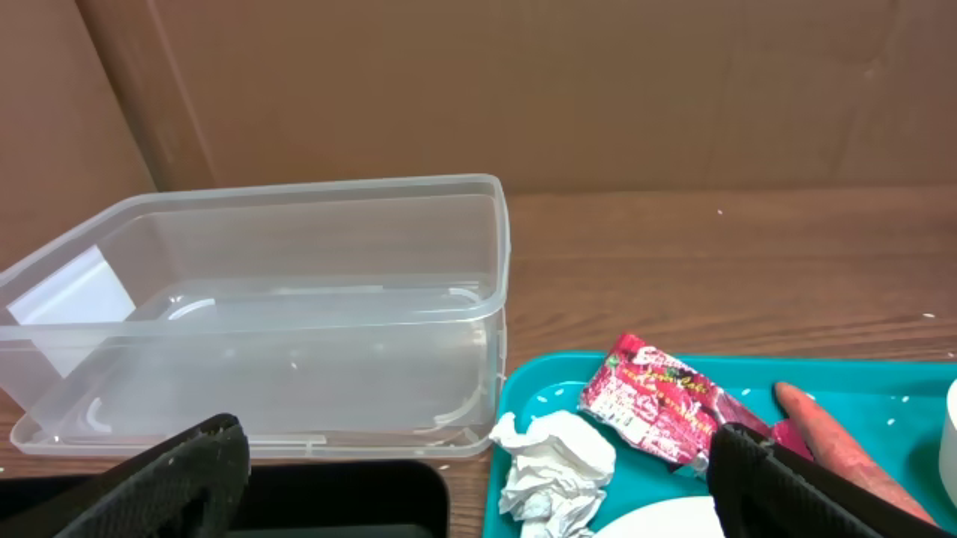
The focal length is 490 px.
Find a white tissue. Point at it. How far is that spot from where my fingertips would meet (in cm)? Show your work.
Where the fingertips would meet: at (475, 442), depth: about 9.5 cm
White tissue: at (562, 455), depth: about 24.6 cm
Ahead = object depth - fingertip depth = 24.6 - 9.5 = 15.1 cm
Right of the fingertips: about 4.3 cm
Down from the fingertips: about 6.0 cm
Distance = sqrt(ahead^2 + right^2 + down^2) = sqrt(15.1^2 + 4.3^2 + 6.0^2) = 16.8 cm
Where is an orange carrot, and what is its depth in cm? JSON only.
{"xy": [839, 453], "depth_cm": 24.8}
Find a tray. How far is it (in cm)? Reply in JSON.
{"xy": [882, 396], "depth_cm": 30.2}
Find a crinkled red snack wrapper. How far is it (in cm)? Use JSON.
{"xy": [649, 395], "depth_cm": 29.2}
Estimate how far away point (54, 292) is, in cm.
32.8
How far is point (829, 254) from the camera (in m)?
0.452
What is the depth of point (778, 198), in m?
0.560
